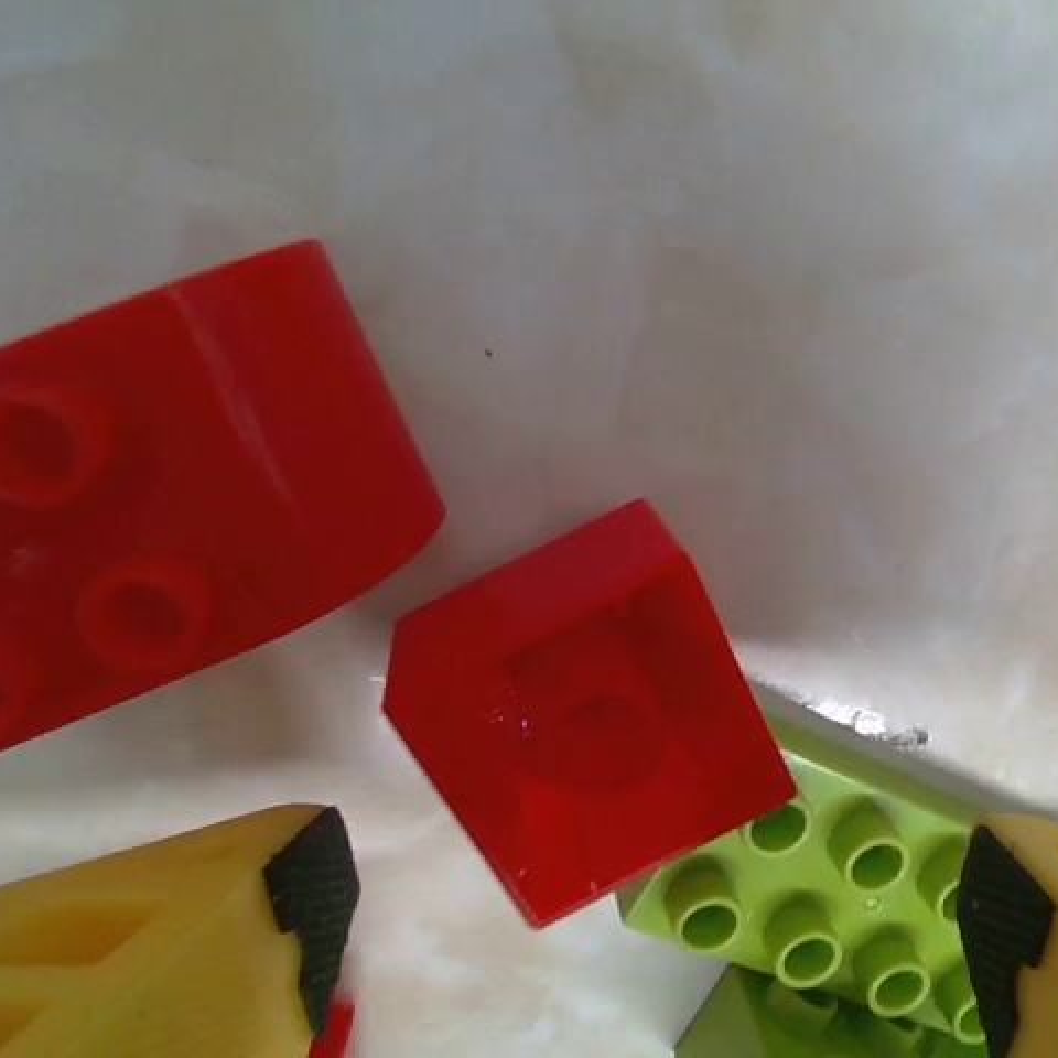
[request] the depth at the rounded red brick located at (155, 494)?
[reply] Relative to the camera, the rounded red brick located at (155, 494) sits at a depth of 3 in.
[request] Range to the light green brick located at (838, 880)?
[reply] The light green brick located at (838, 880) lies at roughly 5 in from the camera.
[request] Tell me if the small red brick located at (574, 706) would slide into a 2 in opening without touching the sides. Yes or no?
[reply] yes
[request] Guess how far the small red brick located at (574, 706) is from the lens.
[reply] Seen from the camera, the small red brick located at (574, 706) lies at a depth of 3 in.
